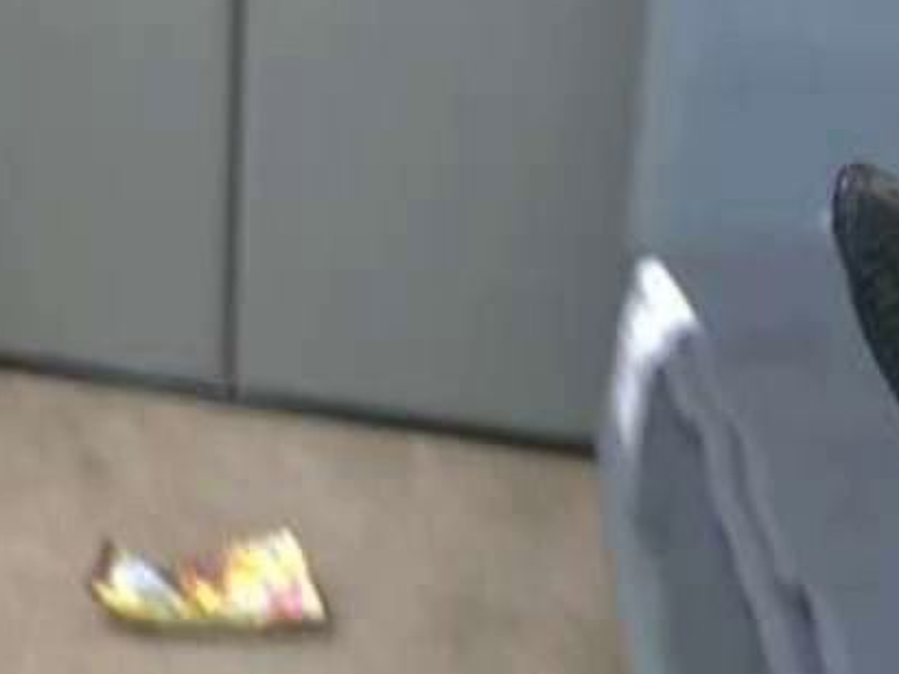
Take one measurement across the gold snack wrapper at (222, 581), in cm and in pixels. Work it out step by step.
Actual size: about 18.7 cm
Endpoints: (90, 588), (311, 578)
Apparent size = sqrt((311 - 90)^2 + (588 - 578)^2) = 221 px
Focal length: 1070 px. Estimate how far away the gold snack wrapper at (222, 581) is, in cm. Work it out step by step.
Distance from the camera = focal length * actual size / apparent size = 1070 * 18.7 / 221 = 90.5 cm
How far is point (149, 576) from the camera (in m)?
0.90
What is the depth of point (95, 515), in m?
1.02
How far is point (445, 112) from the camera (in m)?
1.07
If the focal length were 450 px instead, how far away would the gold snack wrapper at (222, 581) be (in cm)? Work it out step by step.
Distance from the camera = focal length * actual size / apparent size = 450 * 18.7 / 221 = 38.1 cm
